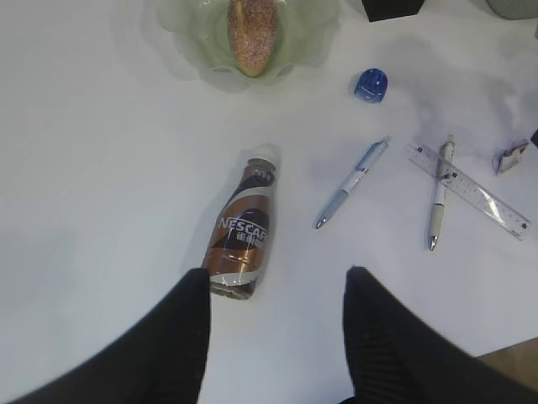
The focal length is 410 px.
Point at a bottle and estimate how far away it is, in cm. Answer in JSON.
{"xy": [239, 239], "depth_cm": 40.4}
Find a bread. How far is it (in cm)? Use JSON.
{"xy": [253, 18], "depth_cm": 48.2}
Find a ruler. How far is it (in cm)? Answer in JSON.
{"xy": [423, 156], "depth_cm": 50.4}
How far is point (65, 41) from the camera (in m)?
0.53
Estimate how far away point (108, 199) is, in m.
0.47
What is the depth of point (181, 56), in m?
0.53
